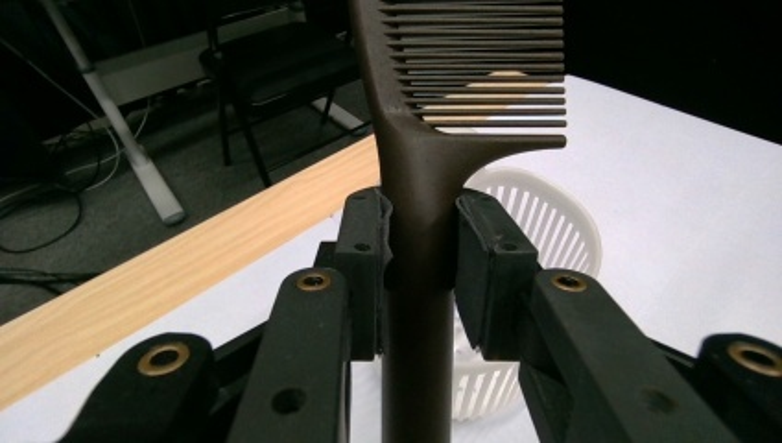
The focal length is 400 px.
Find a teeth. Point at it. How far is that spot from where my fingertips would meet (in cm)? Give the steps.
Where the fingertips would meet: pixel (426, 228), depth ≈ 11.2 cm
Teeth: pixel (476, 50), depth ≈ 10.3 cm
Ahead = object depth - fingertip depth = 10.3 - 11.2 = -0.9 cm
Right of the fingertips ≈ 1.2 cm
Down from the fingertips ≈ -4.6 cm
Total distance = √(ahead² + right² + down²) = √((-0.9)² + 1.2² + (-4.6)²) = 4.8 cm
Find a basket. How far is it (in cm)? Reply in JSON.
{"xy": [556, 222], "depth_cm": 24.1}
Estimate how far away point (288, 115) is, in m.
1.732
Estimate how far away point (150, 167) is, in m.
1.455
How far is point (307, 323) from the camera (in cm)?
6.3
